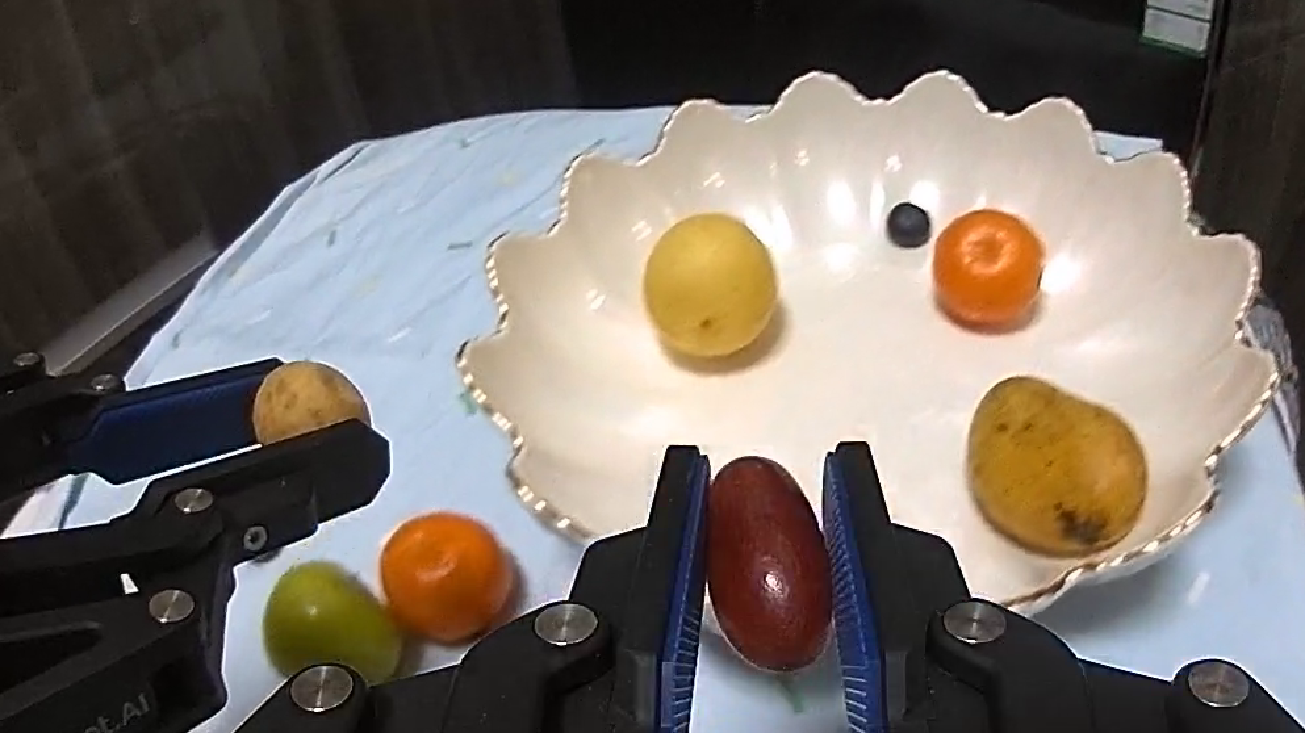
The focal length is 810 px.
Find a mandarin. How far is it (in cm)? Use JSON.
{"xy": [986, 268], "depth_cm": 31.6}
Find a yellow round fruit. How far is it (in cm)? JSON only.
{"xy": [710, 285], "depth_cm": 30.4}
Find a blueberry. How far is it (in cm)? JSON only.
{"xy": [907, 222], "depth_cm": 37.6}
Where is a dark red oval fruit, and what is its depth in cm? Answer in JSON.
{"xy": [769, 561], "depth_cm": 10.2}
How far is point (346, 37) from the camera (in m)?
0.623
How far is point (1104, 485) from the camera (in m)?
0.213
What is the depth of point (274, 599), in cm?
20.8
